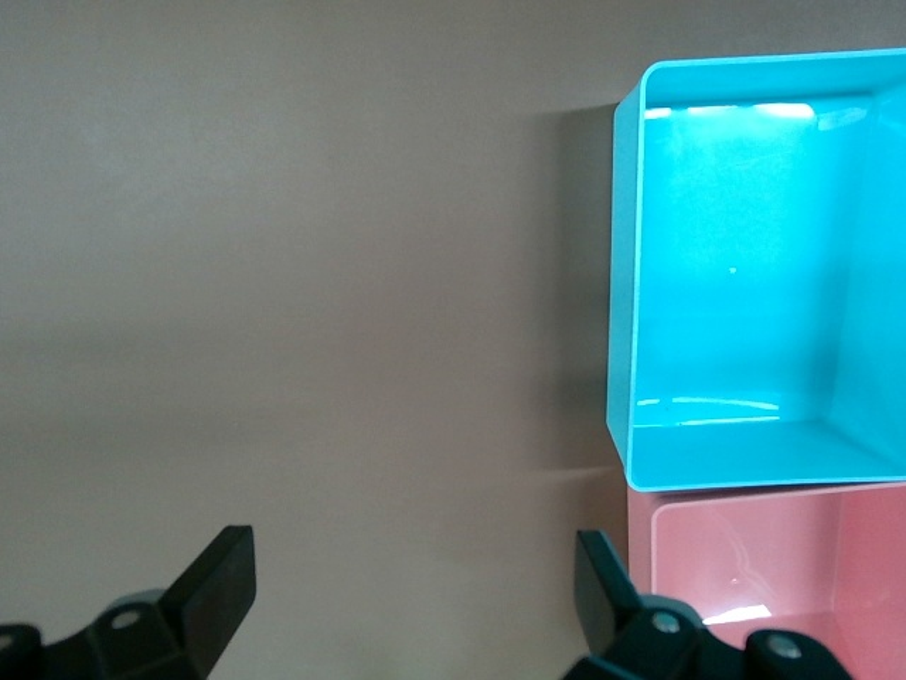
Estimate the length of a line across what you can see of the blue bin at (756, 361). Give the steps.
Physical size: about 31.5 cm
Opposite edges: (756, 57), (756, 485)
Size in pixels = 485 - 57 = 428 px
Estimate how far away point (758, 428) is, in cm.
51.8
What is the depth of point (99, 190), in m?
0.468
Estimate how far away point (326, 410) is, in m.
0.519
